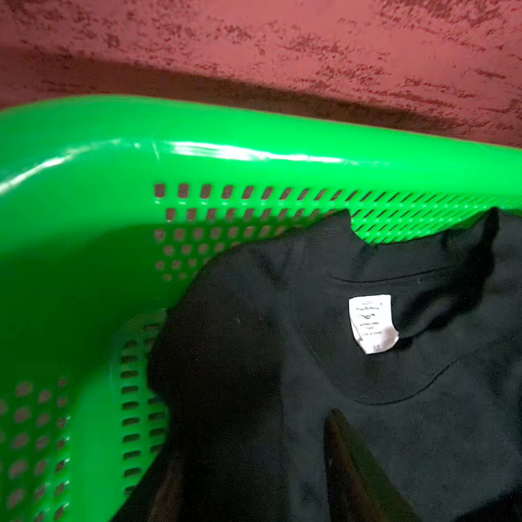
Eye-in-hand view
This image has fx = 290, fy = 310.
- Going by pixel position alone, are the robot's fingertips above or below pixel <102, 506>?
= Above.
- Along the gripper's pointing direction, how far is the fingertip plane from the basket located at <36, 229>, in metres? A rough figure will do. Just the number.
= 0.01
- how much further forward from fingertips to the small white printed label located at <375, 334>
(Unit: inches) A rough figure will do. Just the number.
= 3
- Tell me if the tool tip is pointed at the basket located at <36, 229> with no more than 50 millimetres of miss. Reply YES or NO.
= NO.
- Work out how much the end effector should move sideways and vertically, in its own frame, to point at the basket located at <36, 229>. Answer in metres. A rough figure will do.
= left 0.06, up 0.06
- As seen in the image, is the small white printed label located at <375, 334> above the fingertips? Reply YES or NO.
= YES.
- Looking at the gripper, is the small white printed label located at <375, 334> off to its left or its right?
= right
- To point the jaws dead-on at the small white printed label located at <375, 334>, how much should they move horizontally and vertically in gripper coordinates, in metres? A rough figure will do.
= right 0.07, down 0.03
